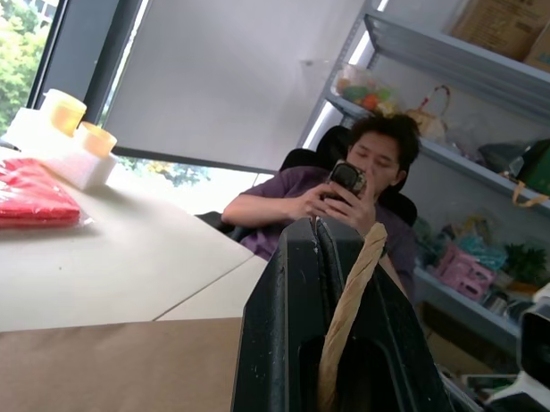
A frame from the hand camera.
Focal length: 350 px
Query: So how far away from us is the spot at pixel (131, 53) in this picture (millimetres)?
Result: ~915 mm.
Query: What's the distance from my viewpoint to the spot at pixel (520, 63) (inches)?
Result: ~49.0 in.
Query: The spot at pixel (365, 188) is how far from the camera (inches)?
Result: ~31.2 in.
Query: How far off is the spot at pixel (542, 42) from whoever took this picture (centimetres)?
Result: ~126.8 cm.
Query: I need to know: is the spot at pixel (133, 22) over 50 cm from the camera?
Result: Yes.
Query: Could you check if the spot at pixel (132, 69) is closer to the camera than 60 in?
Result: Yes.
